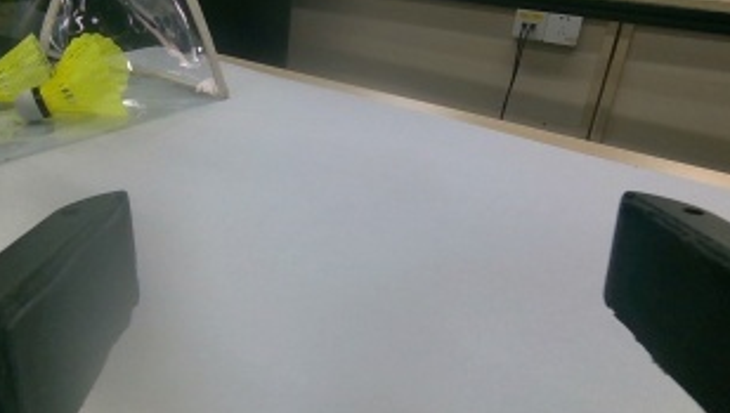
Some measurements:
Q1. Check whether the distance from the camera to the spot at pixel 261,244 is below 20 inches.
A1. yes

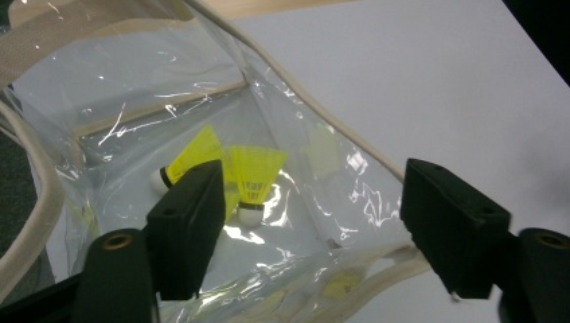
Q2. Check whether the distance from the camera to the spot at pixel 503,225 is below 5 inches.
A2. yes

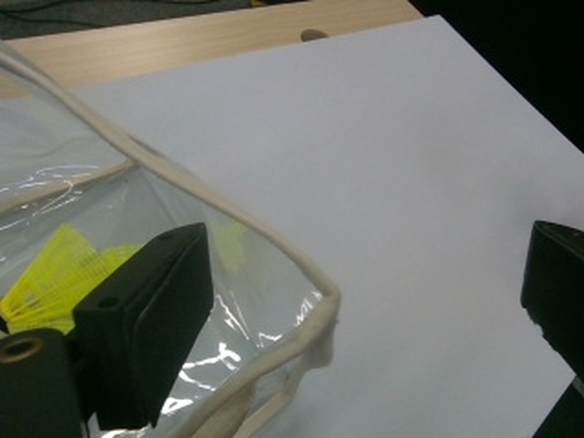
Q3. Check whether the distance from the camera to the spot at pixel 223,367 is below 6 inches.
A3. no

